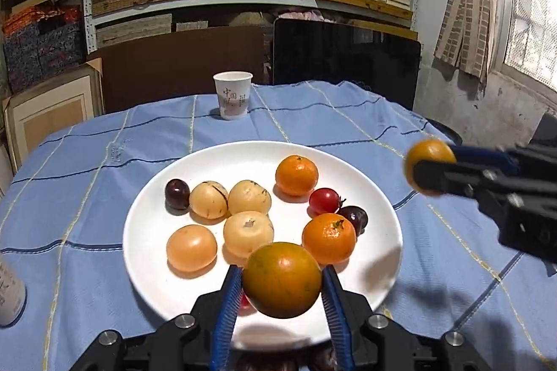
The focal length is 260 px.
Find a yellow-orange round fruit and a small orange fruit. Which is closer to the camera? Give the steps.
Yellow-orange round fruit: pixel (280, 276), depth ≈ 10.6 cm
Small orange fruit: pixel (330, 237), depth ≈ 20.5 cm
Depths: 10.6 < 20.5
Closer: yellow-orange round fruit
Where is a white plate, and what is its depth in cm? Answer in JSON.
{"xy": [369, 274], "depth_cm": 21.2}
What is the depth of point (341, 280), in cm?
21.4
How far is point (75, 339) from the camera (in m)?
0.149
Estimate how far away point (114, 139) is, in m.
0.408
